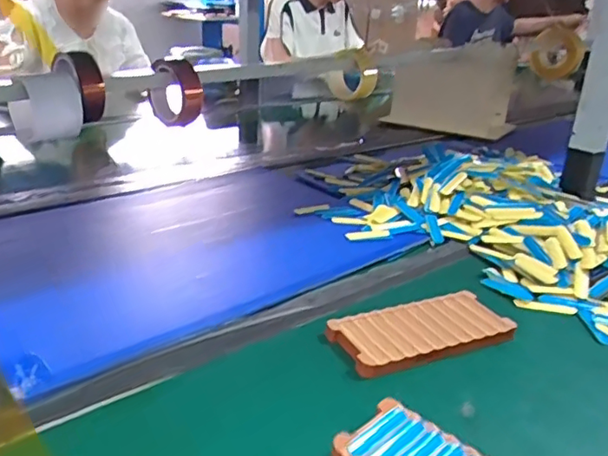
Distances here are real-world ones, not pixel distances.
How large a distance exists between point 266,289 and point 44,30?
4.838 ft

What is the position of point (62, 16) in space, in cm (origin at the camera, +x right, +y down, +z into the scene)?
(-80.3, -70.4, 185.1)

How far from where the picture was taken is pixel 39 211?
2.806 ft

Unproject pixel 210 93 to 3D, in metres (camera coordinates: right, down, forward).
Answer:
(-0.272, -0.391, 1.634)

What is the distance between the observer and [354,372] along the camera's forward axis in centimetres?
51.4

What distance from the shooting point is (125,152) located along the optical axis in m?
2.02

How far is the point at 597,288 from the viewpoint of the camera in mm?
674

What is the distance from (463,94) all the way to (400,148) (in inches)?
7.91

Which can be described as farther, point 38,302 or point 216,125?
point 216,125

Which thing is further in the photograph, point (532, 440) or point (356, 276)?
point (356, 276)

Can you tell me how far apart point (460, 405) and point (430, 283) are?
0.730 feet

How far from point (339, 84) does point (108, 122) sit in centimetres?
111.5

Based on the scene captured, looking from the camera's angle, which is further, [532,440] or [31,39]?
[31,39]

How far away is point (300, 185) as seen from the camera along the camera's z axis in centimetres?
99.7

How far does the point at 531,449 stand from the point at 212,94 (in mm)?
1375

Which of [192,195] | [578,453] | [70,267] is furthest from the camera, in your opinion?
[192,195]

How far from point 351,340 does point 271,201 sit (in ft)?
1.47

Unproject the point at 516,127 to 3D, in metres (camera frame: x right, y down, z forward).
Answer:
(0.567, -0.268, 1.551)

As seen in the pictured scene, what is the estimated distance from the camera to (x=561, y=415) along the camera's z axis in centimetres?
50.0

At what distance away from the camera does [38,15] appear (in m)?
1.80

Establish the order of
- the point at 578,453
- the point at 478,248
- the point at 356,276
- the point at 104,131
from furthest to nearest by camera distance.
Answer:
the point at 104,131
the point at 478,248
the point at 356,276
the point at 578,453

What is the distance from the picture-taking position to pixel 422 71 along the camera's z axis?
1513 millimetres

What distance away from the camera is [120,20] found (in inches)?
77.80
